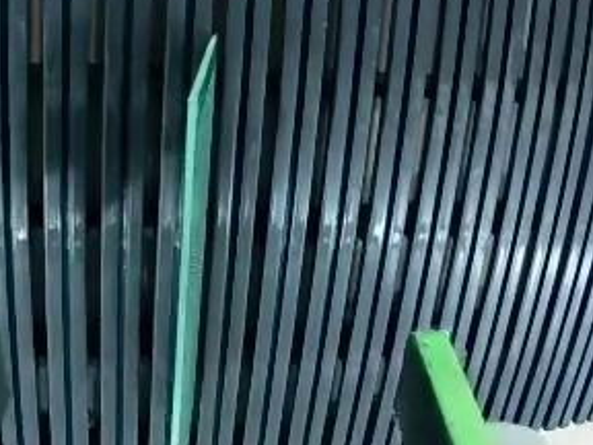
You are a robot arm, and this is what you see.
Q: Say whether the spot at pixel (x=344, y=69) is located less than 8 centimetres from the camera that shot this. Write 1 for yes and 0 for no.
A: 0
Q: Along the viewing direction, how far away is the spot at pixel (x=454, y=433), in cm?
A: 11.2
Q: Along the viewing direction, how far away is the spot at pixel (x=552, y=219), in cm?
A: 24.1
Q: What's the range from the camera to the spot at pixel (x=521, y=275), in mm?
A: 249
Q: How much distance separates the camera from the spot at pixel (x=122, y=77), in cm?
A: 18.5
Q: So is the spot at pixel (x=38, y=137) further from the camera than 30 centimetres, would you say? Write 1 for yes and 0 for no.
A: 0
